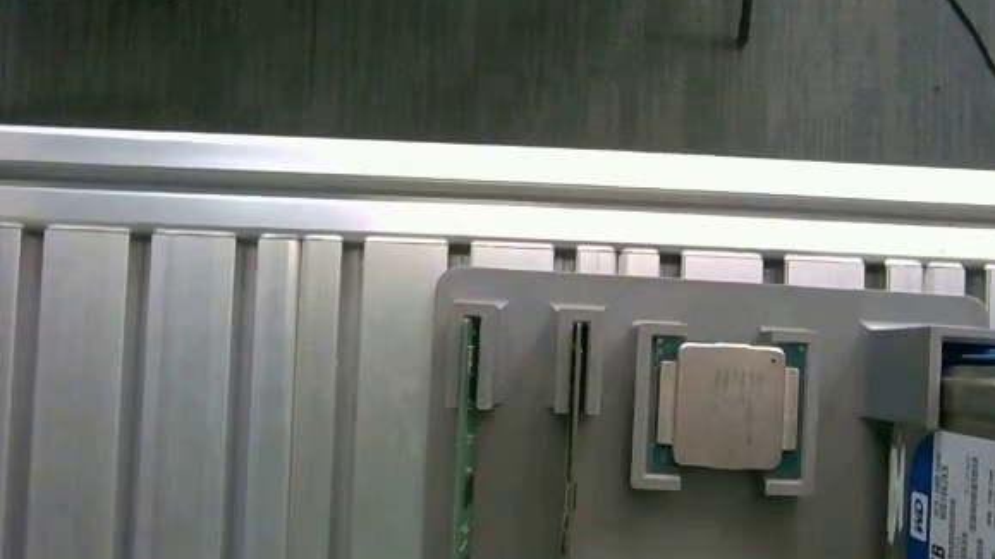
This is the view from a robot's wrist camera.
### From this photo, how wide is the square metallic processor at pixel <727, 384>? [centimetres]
4 cm

